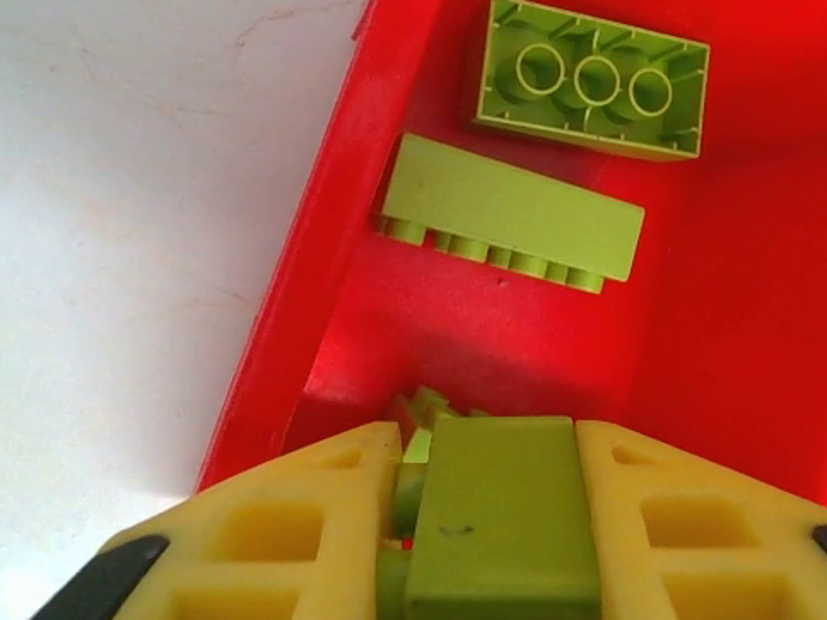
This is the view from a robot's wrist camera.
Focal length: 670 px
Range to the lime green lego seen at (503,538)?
6.8 centimetres.

